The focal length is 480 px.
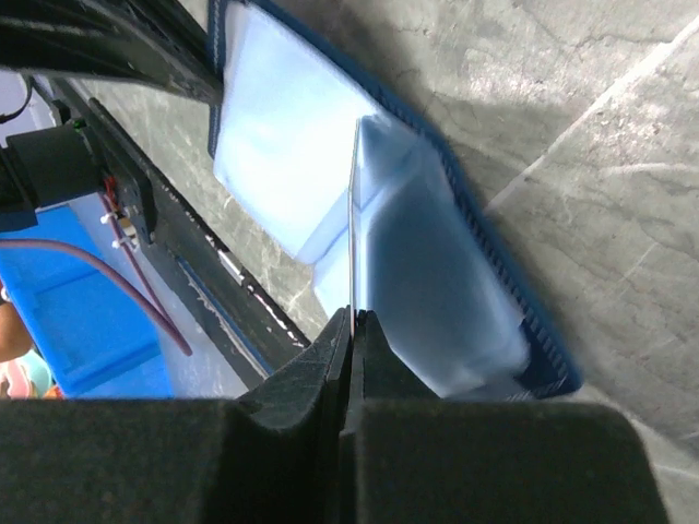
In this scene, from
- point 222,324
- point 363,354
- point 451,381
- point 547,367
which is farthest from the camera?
point 222,324

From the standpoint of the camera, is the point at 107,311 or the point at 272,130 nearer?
the point at 272,130

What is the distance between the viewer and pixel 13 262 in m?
0.607

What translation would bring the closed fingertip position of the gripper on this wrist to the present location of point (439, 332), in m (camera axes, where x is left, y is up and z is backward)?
(-0.027, -0.005, -0.005)

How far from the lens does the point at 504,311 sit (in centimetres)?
13.8

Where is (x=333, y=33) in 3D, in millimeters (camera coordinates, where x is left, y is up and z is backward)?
(5, 76, -157)

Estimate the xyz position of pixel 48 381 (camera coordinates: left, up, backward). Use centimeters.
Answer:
(168.4, -67.0, -273.0)

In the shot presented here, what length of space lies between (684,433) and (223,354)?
1.113 ft

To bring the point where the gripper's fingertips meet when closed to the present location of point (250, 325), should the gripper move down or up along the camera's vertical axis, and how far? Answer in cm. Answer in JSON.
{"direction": "down", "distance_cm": 2.6}

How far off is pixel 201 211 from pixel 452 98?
22.7 centimetres

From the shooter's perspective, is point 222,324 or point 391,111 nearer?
point 391,111

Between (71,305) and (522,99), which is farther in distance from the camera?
(71,305)

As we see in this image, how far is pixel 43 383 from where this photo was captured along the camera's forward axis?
8.873 feet

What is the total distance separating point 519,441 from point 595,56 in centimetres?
9.6

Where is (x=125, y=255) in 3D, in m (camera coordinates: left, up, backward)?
(0.262, 0.007, -0.567)

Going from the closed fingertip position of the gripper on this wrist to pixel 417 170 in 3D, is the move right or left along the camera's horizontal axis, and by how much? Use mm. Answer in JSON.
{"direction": "right", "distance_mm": 18}

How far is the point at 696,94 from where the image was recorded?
0.086m

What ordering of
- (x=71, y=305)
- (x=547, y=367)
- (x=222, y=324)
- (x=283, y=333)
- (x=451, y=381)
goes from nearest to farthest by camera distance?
(x=547, y=367) < (x=451, y=381) < (x=283, y=333) < (x=222, y=324) < (x=71, y=305)

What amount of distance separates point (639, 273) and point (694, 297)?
0.012 meters

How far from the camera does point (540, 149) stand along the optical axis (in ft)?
0.380

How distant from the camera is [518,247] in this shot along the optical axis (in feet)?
0.435

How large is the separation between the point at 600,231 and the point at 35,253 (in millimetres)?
686

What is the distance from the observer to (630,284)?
0.111 meters

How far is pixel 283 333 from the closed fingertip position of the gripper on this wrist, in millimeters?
147

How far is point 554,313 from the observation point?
13.2 cm

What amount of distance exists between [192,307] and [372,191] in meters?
0.303

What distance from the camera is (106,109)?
0.403m
